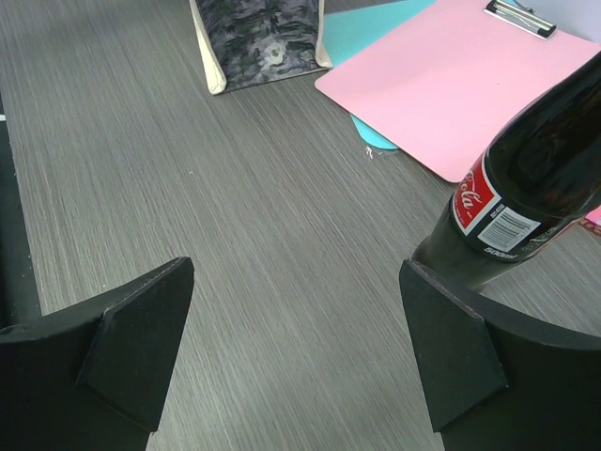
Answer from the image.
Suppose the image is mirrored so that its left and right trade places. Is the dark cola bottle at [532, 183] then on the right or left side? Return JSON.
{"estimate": "left"}
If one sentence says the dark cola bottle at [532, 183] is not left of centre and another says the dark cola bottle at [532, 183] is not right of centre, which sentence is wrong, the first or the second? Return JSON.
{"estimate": "the second"}
